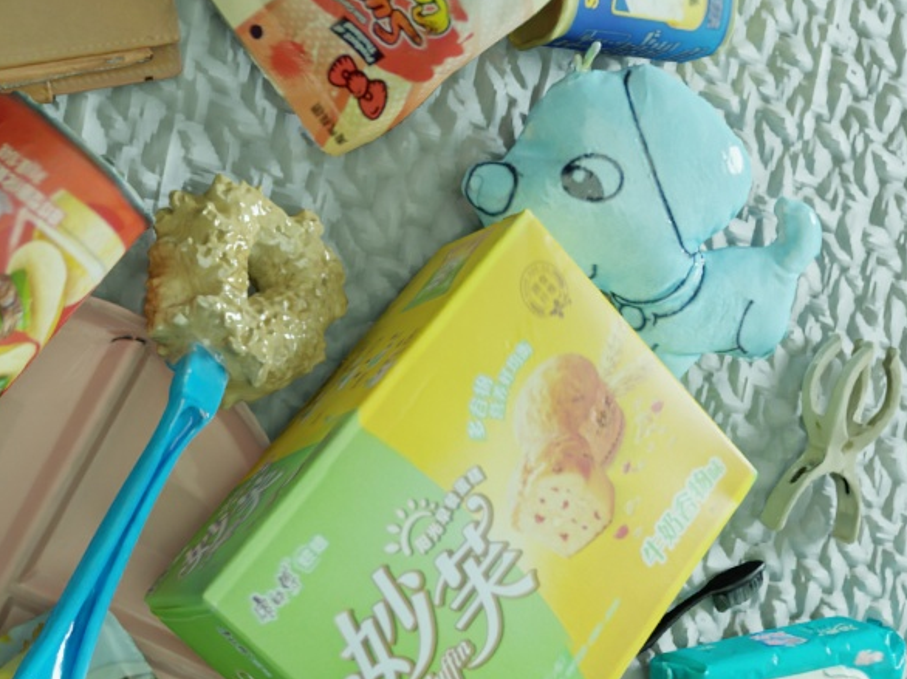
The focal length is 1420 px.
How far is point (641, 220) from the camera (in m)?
0.588
